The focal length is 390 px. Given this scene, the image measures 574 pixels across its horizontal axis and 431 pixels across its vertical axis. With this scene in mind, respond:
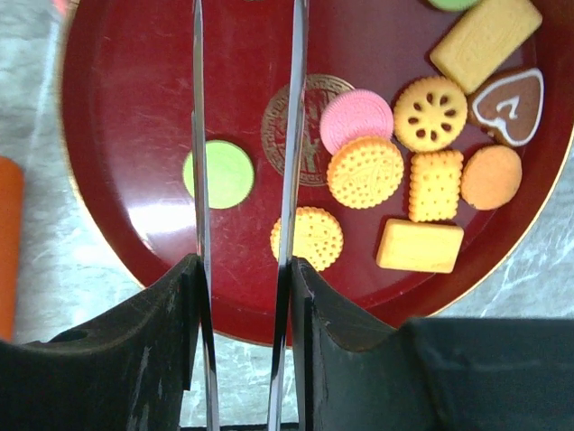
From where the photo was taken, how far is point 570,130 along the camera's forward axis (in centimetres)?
24.2

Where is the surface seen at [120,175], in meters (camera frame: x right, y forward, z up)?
(-0.109, 0.248, 0.026)

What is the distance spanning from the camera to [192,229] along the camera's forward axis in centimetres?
26.7

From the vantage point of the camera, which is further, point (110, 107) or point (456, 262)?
point (456, 262)

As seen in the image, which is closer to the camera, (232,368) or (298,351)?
(298,351)

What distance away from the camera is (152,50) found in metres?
0.223

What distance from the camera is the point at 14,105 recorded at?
230mm

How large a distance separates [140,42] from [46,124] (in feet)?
0.264

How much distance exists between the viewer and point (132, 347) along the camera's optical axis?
65 mm

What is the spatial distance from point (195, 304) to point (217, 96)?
5.93 inches

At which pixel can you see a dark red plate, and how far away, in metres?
(144, 98), 0.233 metres

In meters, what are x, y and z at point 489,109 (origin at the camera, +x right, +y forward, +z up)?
(0.124, 0.246, 0.065)

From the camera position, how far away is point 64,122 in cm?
21.2

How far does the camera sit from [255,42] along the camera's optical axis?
22.8cm

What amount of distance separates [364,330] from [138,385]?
0.043m

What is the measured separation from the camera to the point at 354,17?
22.9 centimetres

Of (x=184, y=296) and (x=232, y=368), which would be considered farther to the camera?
(x=232, y=368)

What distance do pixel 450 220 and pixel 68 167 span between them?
25.3cm
